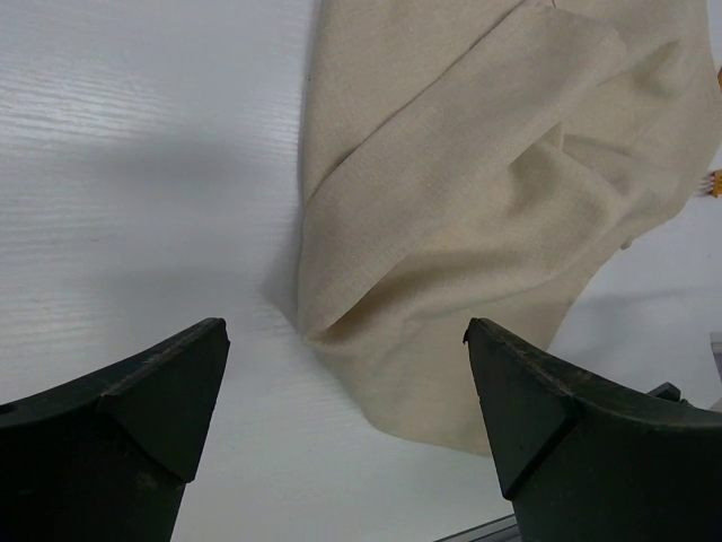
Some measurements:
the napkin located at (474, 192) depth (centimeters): 26
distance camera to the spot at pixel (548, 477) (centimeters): 9
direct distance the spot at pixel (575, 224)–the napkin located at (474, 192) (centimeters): 9
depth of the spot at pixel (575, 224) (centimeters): 31
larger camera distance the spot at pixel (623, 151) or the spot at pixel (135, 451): spot at pixel (623, 151)
